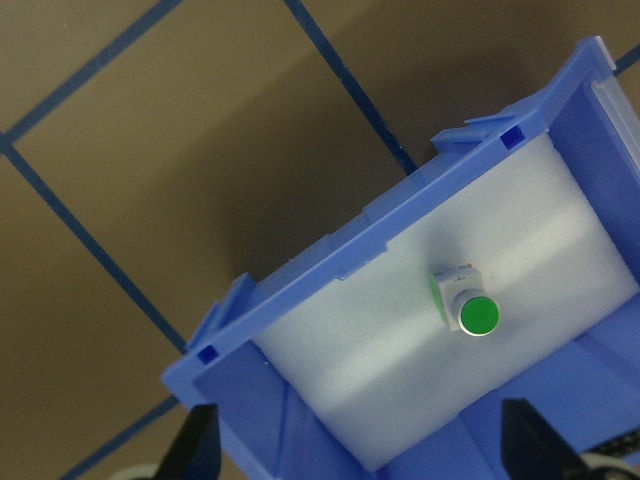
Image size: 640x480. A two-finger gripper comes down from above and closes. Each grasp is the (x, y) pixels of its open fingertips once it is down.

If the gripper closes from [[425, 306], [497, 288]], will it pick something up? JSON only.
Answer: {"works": true}

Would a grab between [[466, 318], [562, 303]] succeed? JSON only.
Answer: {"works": false, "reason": "finger_hits_object"}

